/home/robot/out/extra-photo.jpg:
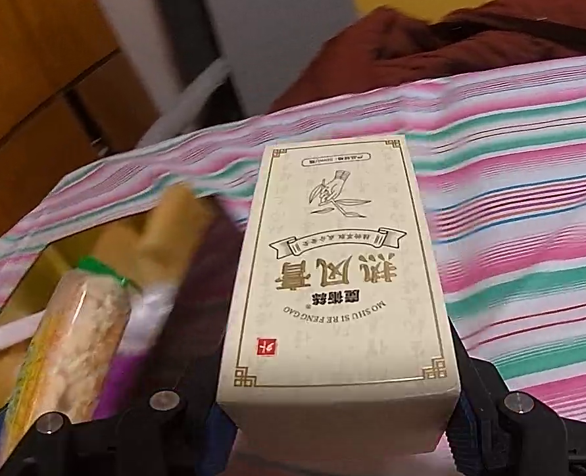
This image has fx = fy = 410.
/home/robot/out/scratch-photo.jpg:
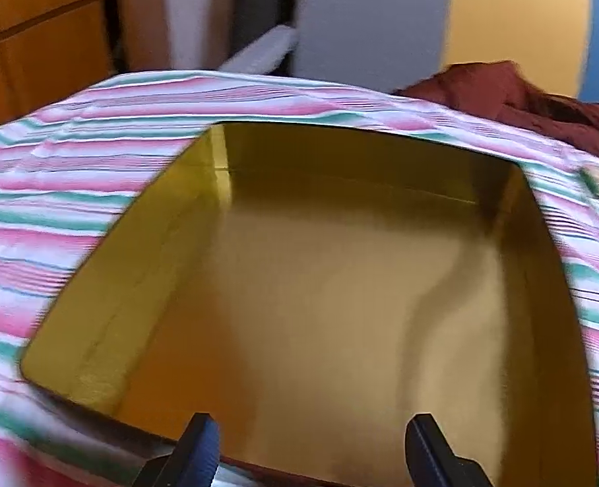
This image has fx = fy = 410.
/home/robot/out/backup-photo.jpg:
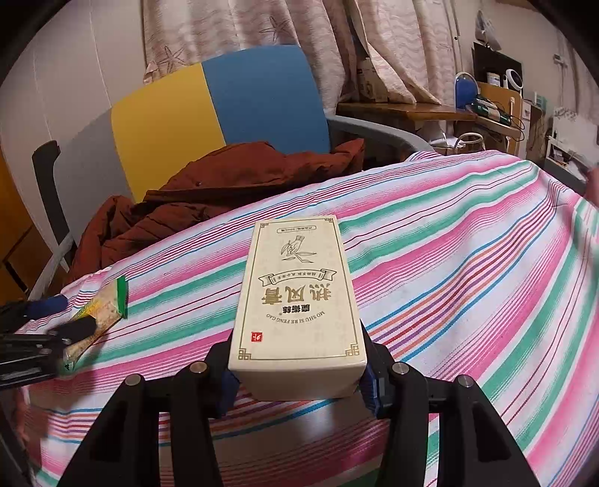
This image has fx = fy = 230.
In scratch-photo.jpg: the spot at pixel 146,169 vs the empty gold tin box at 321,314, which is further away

the spot at pixel 146,169

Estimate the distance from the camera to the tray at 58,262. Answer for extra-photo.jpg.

40.4 centimetres

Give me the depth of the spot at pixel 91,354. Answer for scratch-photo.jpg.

21.3 centimetres

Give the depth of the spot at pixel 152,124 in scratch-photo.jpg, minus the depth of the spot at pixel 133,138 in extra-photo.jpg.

-83.2 centimetres

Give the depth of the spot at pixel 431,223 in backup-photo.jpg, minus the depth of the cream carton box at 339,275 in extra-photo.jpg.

8.6 centimetres

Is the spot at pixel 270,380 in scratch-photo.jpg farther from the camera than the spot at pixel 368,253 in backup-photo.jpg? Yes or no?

yes

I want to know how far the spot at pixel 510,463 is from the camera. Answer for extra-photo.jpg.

6.1 centimetres

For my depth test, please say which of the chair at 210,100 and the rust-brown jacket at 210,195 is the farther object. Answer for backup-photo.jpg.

the chair

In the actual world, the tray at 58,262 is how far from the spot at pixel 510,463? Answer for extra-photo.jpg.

46.0 centimetres

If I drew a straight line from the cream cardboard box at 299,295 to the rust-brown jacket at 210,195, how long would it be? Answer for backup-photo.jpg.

30.0 centimetres

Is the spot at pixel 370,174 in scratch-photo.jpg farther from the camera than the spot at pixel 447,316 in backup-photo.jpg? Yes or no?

yes

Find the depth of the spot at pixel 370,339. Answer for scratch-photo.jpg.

22.5 centimetres

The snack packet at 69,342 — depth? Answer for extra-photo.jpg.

13.2 centimetres

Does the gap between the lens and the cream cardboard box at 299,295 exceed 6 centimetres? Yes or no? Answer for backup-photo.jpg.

yes

